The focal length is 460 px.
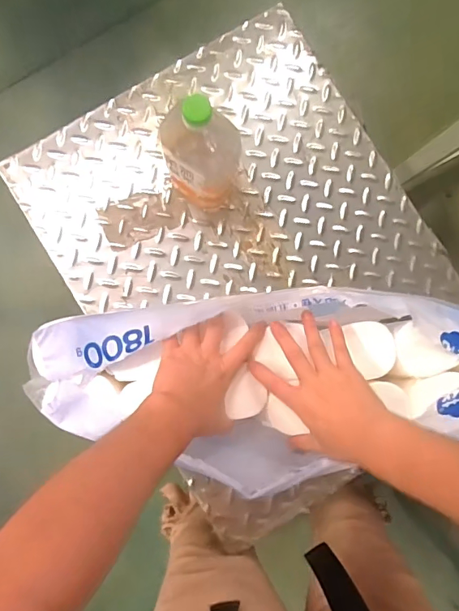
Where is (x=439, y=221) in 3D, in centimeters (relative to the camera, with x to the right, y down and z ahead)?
(54.8, -21.9, 119.9)

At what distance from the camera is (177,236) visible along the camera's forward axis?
67.1cm

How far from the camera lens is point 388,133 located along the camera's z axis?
1104 millimetres

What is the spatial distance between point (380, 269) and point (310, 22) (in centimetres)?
87.4

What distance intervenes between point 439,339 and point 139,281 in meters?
0.40

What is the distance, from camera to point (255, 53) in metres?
0.69

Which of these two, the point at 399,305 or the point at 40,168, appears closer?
the point at 399,305

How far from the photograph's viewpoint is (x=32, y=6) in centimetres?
119.8

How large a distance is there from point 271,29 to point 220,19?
65.6 cm

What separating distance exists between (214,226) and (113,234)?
0.15 meters

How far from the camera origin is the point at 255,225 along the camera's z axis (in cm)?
67.6

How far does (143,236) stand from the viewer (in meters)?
0.67

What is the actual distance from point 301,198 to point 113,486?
0.51 m

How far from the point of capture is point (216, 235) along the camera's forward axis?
673mm

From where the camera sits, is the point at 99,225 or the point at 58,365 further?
the point at 99,225

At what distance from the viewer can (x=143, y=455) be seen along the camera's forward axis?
0.34 meters

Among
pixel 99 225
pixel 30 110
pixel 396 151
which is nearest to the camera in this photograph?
pixel 99 225

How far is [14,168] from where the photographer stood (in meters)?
0.68

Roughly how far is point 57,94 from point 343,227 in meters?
0.98

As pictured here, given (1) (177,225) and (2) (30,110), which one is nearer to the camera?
(1) (177,225)

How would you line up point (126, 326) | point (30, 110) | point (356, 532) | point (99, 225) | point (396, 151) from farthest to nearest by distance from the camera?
1. point (30, 110)
2. point (396, 151)
3. point (99, 225)
4. point (356, 532)
5. point (126, 326)

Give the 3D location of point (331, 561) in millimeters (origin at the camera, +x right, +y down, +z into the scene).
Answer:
(111, 280, 500)

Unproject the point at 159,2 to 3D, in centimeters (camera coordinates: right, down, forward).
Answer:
(-18.9, -81.9, 123.8)
